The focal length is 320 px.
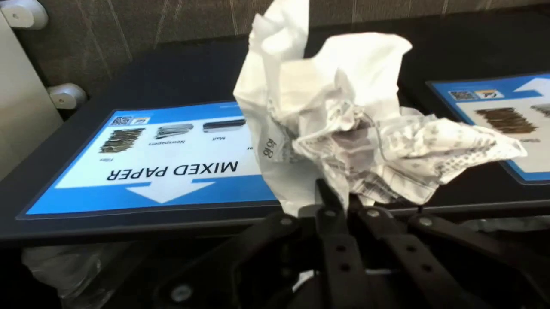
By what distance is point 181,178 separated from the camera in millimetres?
332

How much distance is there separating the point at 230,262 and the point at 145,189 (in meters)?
0.256

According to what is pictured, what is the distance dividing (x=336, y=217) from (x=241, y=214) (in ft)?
0.557

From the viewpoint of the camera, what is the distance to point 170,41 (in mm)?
808

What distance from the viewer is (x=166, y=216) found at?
29.1cm

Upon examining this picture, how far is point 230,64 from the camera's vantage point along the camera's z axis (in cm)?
59.7

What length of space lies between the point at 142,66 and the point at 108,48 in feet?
0.889

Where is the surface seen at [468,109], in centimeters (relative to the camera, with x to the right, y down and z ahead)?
(24.0, -5.9, 39.5)

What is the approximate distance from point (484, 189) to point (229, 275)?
0.271 m

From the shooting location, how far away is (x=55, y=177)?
356 mm

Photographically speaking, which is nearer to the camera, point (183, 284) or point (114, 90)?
point (183, 284)

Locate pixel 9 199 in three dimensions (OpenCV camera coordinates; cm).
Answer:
(-28.2, 4.6, 33.3)

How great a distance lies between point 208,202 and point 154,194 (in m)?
0.059

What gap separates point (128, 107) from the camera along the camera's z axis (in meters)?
0.487

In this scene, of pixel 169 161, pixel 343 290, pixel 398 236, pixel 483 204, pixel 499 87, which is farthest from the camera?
pixel 499 87

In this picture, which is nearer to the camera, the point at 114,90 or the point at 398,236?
the point at 398,236

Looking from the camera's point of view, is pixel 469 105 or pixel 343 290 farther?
pixel 469 105

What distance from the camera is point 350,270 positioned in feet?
0.287

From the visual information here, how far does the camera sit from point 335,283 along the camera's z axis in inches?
3.17

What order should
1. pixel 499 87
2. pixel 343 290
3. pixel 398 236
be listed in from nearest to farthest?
pixel 343 290 < pixel 398 236 < pixel 499 87

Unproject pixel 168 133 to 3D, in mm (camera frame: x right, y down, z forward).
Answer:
(-140, -29, 409)

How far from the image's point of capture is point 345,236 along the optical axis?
105 mm

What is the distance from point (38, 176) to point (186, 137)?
169mm
